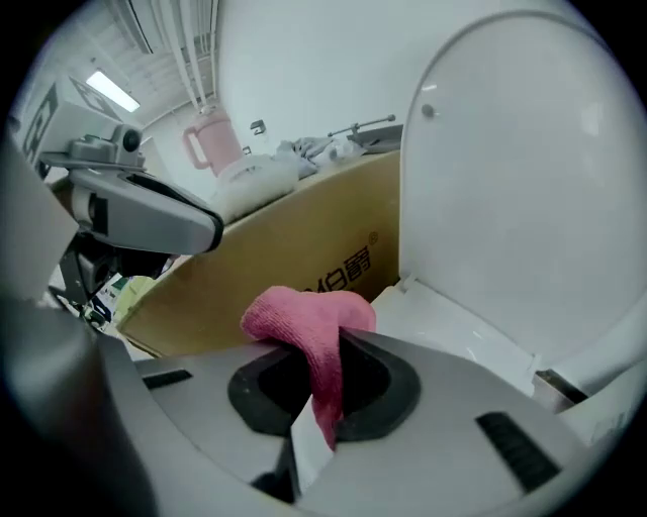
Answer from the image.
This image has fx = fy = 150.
Which is the closer of the two, pixel (269, 321) or pixel (309, 171)?
Answer:
pixel (269, 321)
How far is the cloth near (309, 324) from where the picture was taken, in inches?
Answer:
3.4 inches
dist the cloth near (309, 324) to pixel (335, 360), in inches?
Answer:
1.2 inches
Which has the lower depth value, pixel (383, 249) or pixel (335, 360)?
Answer:
pixel (335, 360)
Pixel (199, 332) vs pixel (345, 298): is the first one farther from the camera? Return a boolean.
Answer:
true
What distance is there between pixel (269, 321) and pixel (199, 332), in inches?
Answer:
11.7 inches
From the camera's point of view, is pixel (365, 166) more than 7.5 inches away? Return a boolean.
Answer:
true
